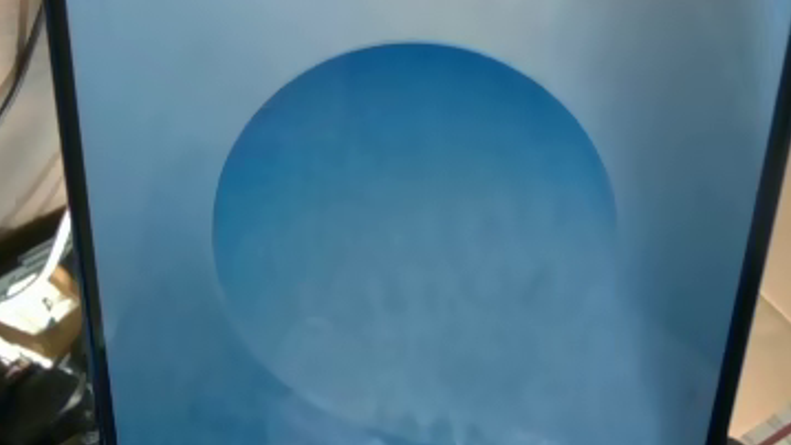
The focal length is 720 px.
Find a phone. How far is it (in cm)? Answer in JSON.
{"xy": [430, 36], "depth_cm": 6.7}
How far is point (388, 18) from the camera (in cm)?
6.6
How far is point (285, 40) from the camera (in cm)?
6.7
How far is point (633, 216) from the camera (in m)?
0.072
